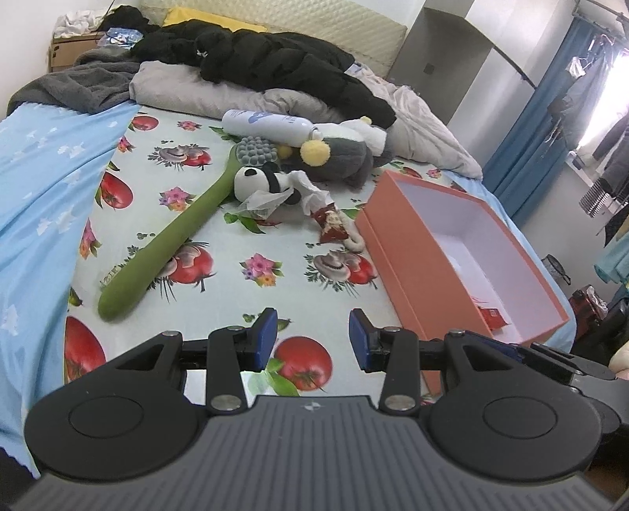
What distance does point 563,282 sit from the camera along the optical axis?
170.2cm

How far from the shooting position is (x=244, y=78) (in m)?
0.682

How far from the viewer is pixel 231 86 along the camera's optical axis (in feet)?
2.244

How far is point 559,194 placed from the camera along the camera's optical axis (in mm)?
1813

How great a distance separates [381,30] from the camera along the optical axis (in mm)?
1655

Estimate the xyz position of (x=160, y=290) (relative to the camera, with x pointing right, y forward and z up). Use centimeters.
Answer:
(-17.9, 30.7, -5.1)

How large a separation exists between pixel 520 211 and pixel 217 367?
276.4 cm

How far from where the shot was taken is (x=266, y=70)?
0.682 meters

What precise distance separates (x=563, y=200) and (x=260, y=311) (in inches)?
103.19

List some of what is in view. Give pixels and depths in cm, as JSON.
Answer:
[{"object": "black-and-white plush panda", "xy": [256, 181], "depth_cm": 43.6}, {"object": "long green padded stick", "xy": [165, 244], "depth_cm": 32.9}, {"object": "printed tomato-and-flower bed sheet", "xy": [252, 236], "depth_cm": 42.9}, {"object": "orange box", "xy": [397, 252], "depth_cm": 43.2}, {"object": "yellow pompom", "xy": [315, 153], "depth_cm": 50.8}]

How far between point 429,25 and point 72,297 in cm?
251.8

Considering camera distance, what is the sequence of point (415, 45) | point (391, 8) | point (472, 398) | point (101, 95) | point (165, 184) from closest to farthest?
point (472, 398) < point (165, 184) < point (101, 95) < point (391, 8) < point (415, 45)

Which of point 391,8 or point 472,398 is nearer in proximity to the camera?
point 472,398

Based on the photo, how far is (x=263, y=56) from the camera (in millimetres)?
683

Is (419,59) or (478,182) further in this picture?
(419,59)

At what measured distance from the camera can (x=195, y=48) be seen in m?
0.637

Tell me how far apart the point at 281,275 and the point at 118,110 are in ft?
1.867

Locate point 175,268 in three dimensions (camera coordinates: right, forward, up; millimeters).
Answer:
(-172, 338, -27)
